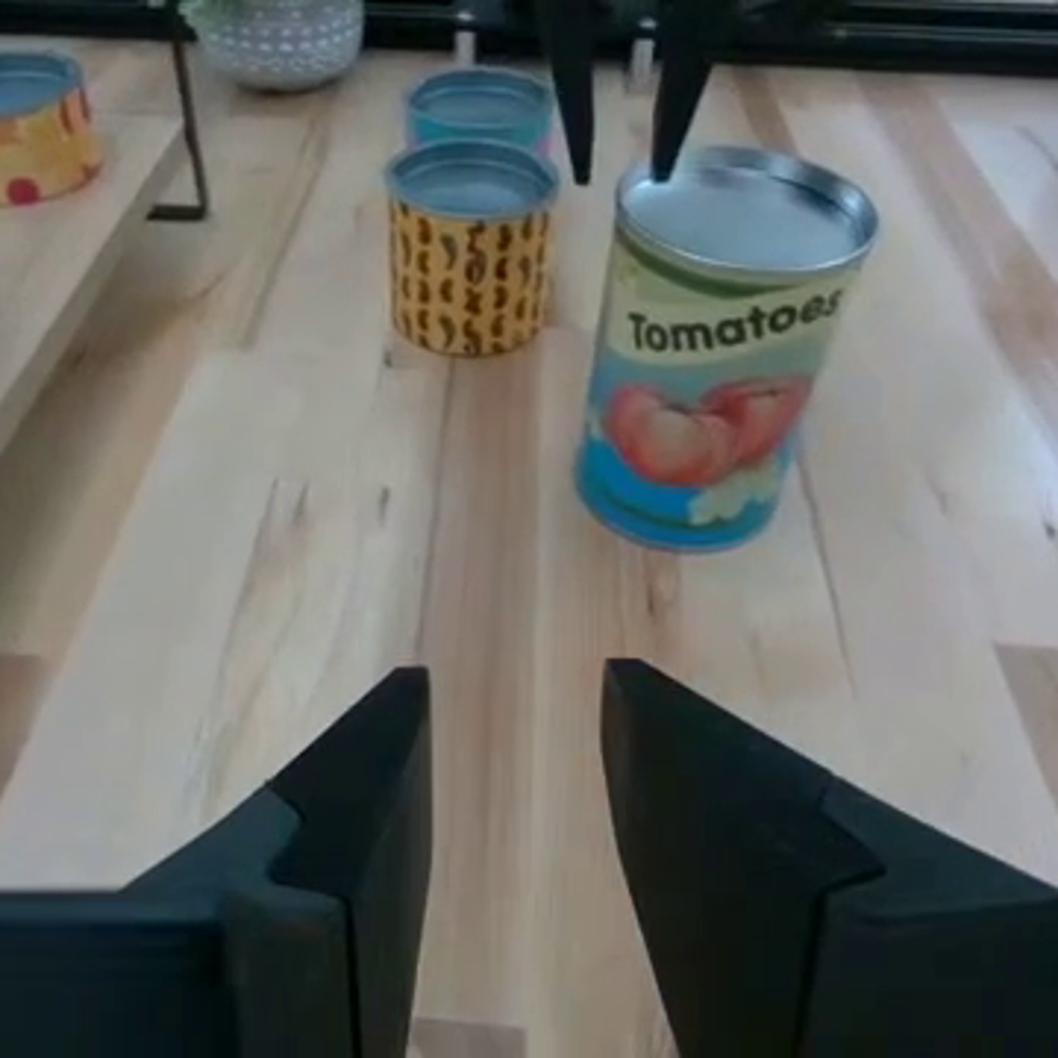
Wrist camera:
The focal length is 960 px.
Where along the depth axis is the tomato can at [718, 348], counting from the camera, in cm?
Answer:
24.5 centimetres
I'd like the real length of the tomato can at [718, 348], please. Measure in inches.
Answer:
4.5 inches
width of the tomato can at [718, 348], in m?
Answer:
0.060 metres
